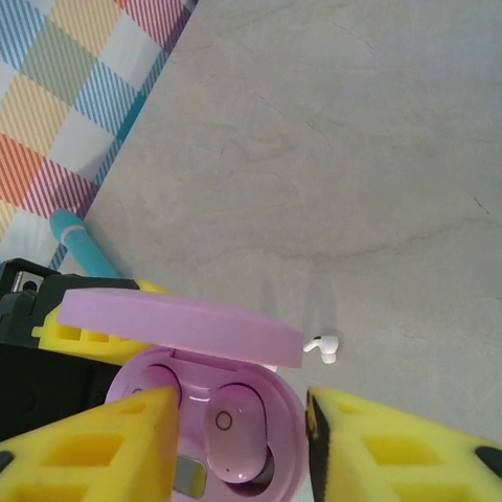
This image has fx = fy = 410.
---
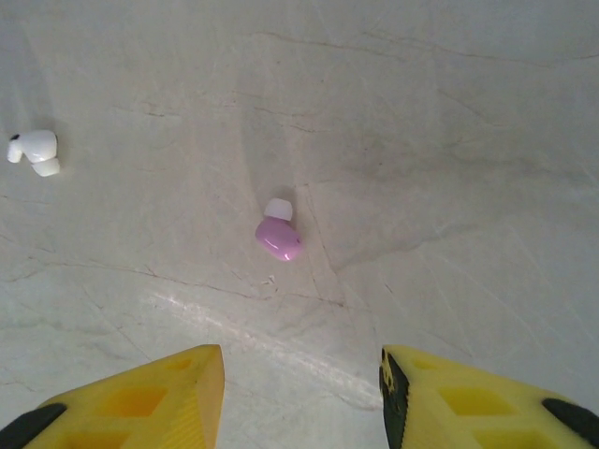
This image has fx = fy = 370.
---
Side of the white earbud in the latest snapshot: left.
